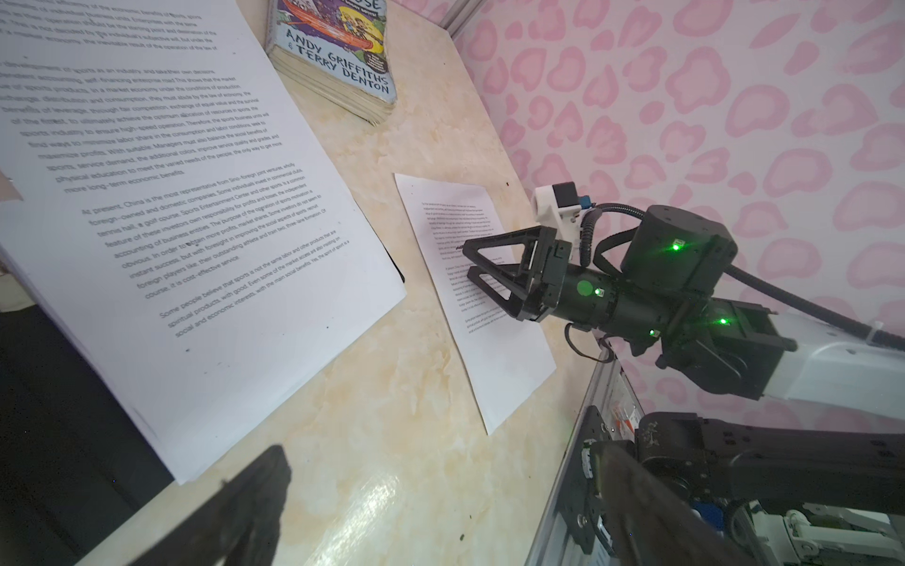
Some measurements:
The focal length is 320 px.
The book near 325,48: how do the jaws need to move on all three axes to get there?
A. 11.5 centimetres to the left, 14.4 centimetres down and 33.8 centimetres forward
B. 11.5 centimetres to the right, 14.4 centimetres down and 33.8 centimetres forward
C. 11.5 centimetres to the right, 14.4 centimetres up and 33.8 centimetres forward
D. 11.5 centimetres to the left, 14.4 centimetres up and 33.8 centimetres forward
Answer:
D
